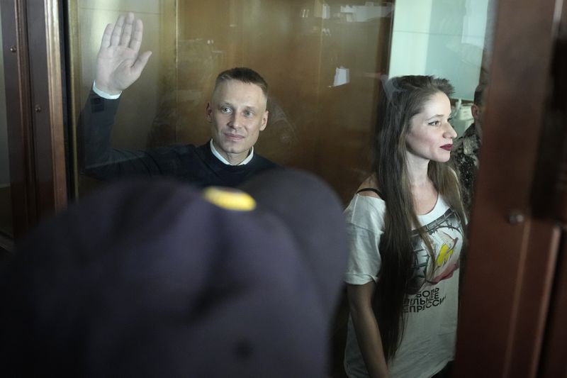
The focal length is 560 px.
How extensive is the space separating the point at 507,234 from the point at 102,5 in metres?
0.93

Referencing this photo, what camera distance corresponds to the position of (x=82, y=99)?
1198 mm

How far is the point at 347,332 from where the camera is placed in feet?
2.67

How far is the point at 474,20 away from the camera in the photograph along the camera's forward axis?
685mm

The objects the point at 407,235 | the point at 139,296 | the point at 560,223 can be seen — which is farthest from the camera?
the point at 407,235

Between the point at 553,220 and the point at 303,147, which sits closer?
the point at 553,220

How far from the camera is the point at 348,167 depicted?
85cm

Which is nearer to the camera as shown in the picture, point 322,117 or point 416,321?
point 416,321

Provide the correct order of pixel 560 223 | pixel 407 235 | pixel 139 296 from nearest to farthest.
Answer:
pixel 139 296 → pixel 560 223 → pixel 407 235

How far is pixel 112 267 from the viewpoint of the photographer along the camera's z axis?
0.34 metres

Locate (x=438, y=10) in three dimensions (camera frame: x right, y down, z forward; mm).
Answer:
(207, -237, 742)

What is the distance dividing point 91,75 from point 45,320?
3.07 feet

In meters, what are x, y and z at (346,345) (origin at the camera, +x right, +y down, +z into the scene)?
(0.09, 0.23, 0.82)

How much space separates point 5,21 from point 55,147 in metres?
0.31

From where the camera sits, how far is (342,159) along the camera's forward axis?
2.85ft

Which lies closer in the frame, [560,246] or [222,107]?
[560,246]

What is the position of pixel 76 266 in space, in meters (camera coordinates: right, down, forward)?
(-0.13, 0.05, 0.34)

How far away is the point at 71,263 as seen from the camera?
1.11 ft

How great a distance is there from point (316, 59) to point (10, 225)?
39.5 inches

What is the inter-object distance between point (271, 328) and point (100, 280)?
0.11 meters

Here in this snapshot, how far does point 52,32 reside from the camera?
45.3 inches

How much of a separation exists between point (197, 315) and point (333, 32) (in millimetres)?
658

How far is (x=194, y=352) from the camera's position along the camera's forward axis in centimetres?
34
